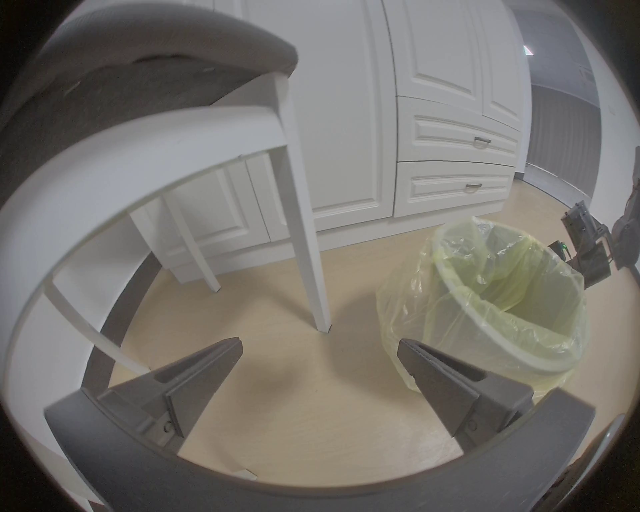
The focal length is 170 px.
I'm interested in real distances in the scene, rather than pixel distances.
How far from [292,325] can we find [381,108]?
1.889ft

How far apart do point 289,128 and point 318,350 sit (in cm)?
36.5

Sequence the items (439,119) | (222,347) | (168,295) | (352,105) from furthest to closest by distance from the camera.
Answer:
(168,295) > (439,119) > (352,105) > (222,347)

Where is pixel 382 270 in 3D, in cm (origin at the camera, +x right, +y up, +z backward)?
(18.0, -4.1, -48.0)

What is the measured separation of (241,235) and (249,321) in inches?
9.52

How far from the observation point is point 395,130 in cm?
37.6

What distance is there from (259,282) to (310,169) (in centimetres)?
35.2

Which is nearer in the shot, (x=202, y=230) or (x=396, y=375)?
(x=396, y=375)

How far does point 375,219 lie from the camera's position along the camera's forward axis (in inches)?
21.25

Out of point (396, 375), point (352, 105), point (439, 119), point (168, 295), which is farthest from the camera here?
point (168, 295)

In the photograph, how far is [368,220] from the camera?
0.54 metres

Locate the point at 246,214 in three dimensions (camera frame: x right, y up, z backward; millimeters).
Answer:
(-201, 114, -444)

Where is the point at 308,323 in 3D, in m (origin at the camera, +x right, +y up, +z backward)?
(-0.026, -0.153, -0.381)

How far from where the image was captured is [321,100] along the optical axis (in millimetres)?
310

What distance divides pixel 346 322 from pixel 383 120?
508 mm

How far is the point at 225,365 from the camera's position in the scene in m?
0.07

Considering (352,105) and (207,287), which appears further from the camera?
(207,287)

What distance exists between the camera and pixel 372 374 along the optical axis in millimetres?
273

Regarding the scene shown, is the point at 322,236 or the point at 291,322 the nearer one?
the point at 291,322

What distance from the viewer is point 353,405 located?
23.6 cm

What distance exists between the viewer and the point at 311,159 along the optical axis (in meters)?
0.39

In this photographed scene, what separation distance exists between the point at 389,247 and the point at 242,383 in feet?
1.84

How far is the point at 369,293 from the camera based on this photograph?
426 mm
